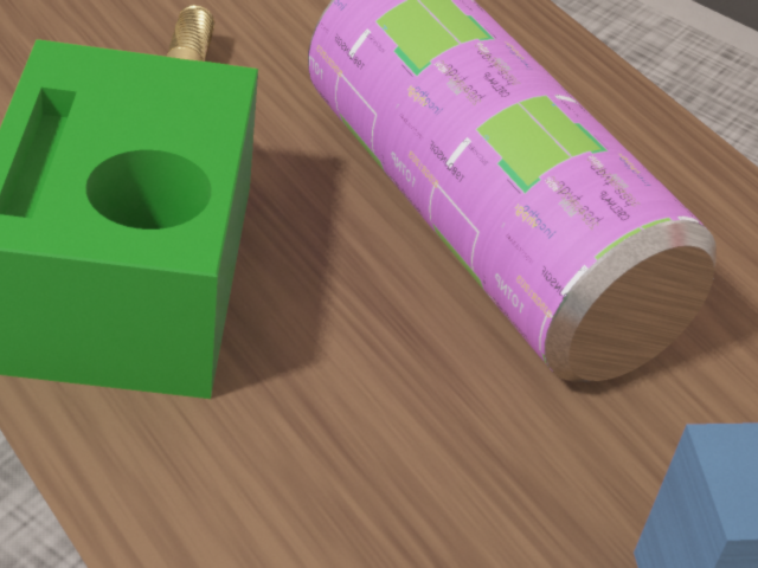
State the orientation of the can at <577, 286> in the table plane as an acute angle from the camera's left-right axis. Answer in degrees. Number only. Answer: 60
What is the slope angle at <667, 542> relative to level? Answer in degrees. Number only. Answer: 90
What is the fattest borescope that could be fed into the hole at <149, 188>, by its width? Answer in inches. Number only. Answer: 1.2
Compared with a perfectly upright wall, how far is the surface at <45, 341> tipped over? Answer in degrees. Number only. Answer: 0
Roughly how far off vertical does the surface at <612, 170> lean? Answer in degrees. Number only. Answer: 85
